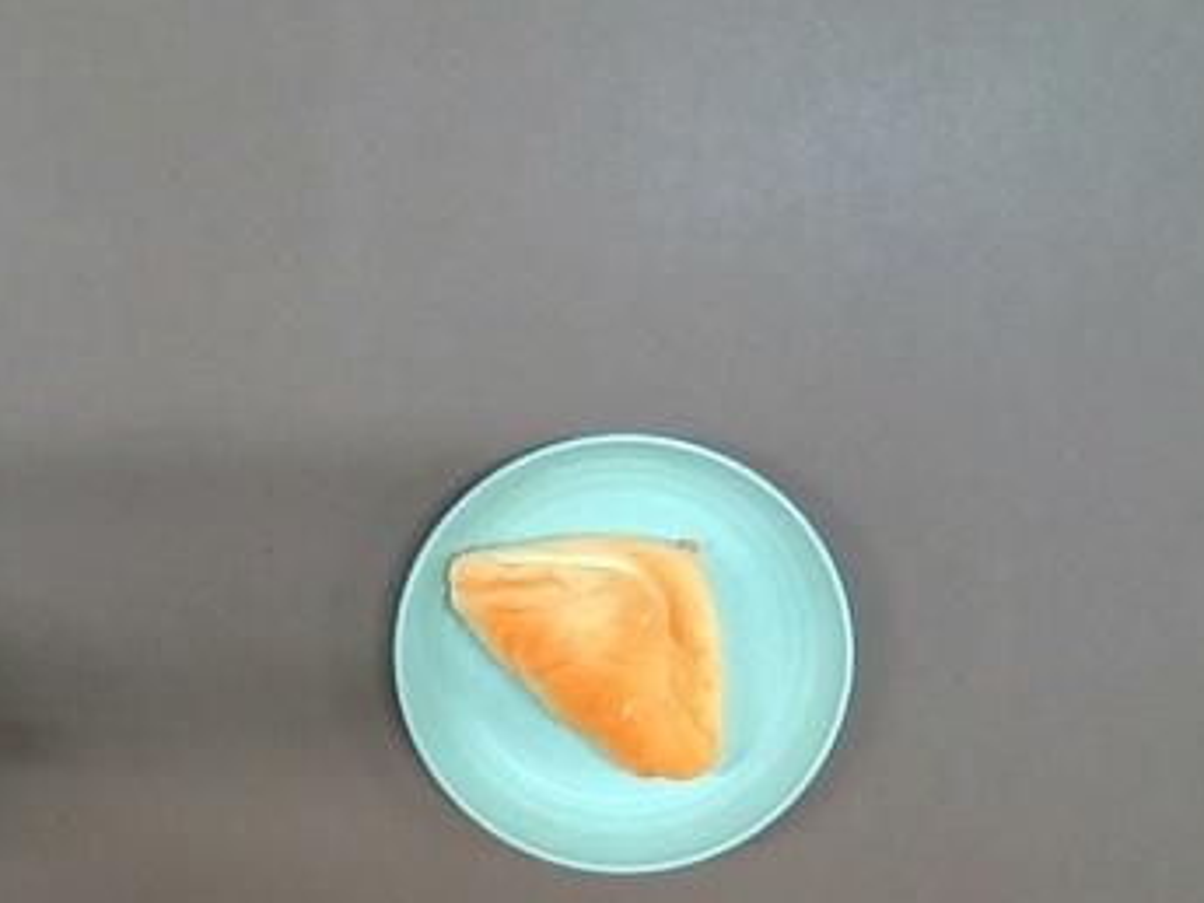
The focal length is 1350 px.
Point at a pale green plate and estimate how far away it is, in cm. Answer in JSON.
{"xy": [505, 757], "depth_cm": 62.0}
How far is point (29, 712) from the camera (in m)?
0.644
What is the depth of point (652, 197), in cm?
57.0
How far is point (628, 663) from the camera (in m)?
0.572
